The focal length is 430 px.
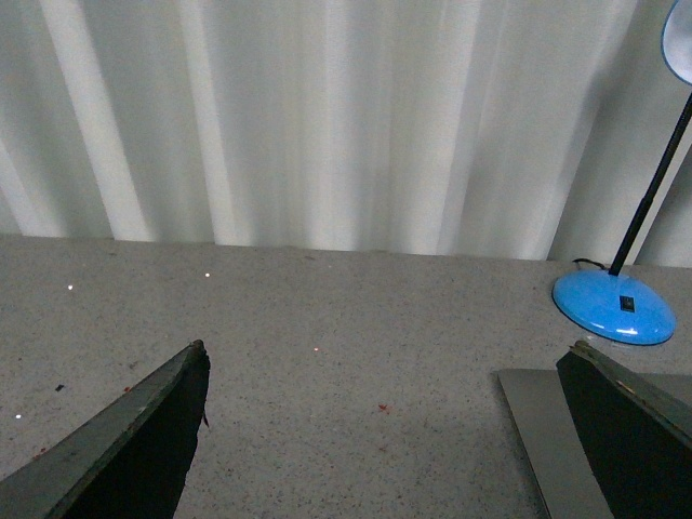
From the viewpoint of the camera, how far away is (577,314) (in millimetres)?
520

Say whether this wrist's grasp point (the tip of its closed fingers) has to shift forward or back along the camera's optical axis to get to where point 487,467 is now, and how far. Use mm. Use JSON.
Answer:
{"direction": "forward", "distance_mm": 250}

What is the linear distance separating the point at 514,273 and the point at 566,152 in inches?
6.80

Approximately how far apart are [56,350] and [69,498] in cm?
46.9

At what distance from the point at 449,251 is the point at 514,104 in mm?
218

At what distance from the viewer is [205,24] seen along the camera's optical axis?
1.584 ft

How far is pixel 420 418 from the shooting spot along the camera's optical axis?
39.0cm

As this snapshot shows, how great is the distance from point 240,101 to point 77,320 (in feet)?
1.065

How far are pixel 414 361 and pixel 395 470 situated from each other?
0.425 feet

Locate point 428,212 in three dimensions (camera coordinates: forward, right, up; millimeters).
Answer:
(605, 117, 75)

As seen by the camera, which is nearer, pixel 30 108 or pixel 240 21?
pixel 240 21

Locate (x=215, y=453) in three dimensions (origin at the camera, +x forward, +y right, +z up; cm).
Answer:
(34.9, -10.6, -15.3)

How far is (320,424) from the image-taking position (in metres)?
0.379

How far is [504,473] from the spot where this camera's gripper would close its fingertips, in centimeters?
31.0

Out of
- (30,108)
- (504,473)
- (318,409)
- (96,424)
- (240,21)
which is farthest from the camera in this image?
(30,108)

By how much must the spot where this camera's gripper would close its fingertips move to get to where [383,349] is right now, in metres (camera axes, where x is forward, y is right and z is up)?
(0.365, 0.032, -0.069)

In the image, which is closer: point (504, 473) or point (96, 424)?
point (96, 424)

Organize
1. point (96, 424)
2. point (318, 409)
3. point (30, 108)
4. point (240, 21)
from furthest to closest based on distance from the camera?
1. point (30, 108)
2. point (240, 21)
3. point (318, 409)
4. point (96, 424)

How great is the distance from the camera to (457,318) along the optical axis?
0.519 metres

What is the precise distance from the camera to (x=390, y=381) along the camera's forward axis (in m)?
0.427

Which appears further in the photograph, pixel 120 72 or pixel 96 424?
pixel 120 72

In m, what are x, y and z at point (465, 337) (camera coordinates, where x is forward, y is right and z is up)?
(0.489, 0.136, -0.081)

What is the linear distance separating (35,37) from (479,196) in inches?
23.67

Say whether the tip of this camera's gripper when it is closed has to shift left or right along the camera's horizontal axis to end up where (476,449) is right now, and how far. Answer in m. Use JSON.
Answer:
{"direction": "right", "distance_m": 0.103}

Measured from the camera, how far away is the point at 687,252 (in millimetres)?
640

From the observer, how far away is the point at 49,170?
614 millimetres

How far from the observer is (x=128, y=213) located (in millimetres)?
627
